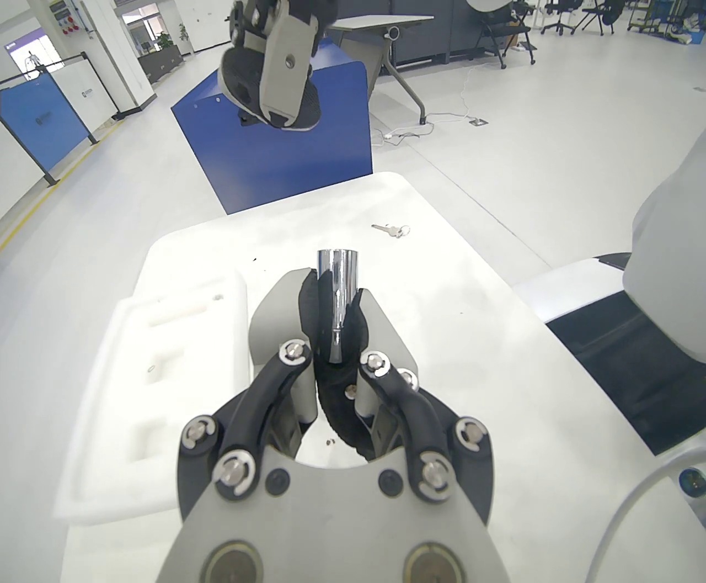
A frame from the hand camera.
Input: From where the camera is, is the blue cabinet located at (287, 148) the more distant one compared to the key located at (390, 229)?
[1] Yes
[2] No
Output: [1]
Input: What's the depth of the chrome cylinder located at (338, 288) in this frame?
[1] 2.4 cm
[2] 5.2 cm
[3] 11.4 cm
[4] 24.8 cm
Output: [3]
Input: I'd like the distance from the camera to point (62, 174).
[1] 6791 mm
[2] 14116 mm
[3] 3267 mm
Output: [3]
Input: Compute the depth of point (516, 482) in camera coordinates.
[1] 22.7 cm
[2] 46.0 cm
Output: [1]
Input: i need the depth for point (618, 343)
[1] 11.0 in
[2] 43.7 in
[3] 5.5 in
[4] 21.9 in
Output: [4]
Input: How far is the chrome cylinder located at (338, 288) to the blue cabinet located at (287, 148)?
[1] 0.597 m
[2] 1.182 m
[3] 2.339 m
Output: [1]
